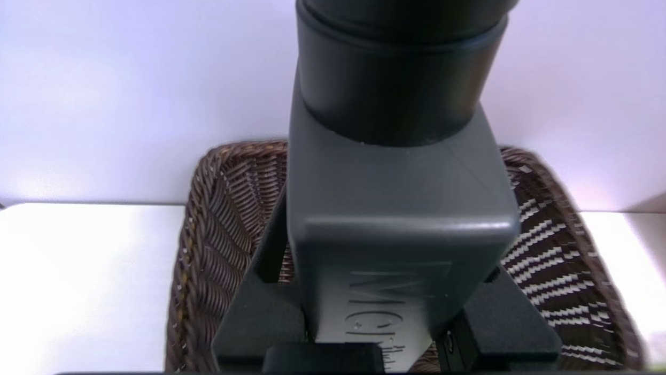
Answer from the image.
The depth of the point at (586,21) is 8 in.
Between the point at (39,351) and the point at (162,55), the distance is 10 in.
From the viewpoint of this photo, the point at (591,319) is 9 in away.
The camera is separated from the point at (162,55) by 9 in.
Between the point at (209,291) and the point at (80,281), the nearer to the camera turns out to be the point at (209,291).
